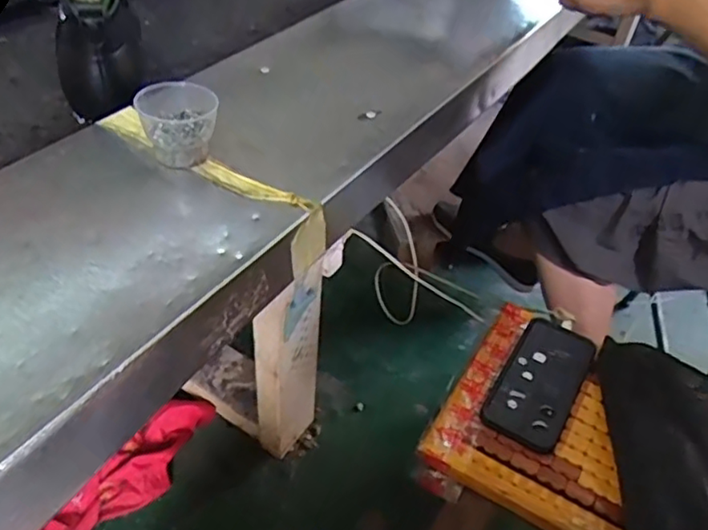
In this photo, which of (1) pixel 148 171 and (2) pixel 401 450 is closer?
(1) pixel 148 171

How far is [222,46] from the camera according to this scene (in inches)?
29.18

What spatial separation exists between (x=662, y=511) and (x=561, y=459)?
0.109 m

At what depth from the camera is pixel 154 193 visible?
0.488 m

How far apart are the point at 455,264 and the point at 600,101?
559 millimetres

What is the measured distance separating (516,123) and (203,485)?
793 millimetres

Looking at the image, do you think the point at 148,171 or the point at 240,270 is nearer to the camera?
the point at 240,270

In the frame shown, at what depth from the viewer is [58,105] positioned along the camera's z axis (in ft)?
2.065

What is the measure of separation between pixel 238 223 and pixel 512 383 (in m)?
0.361

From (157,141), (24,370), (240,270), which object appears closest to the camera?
(24,370)

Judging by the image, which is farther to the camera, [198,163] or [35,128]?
[35,128]

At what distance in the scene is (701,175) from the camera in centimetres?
85.5

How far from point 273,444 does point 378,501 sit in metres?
0.257

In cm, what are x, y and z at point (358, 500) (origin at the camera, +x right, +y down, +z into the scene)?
(0.7, 43.7, 115.9)

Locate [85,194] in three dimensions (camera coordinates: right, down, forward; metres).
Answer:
(-0.206, -0.054, 0.478)

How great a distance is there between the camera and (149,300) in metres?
0.410

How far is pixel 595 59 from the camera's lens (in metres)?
0.973

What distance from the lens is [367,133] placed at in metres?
0.576

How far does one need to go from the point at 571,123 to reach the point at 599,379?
1.458 ft

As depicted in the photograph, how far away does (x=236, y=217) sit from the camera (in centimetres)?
47.3

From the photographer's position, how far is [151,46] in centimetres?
74.9

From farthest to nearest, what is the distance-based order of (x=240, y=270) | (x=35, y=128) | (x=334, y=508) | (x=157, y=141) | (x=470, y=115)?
(x=334, y=508) → (x=470, y=115) → (x=35, y=128) → (x=157, y=141) → (x=240, y=270)

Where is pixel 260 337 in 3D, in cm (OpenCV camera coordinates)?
(-12.4, 9.6, 82.9)
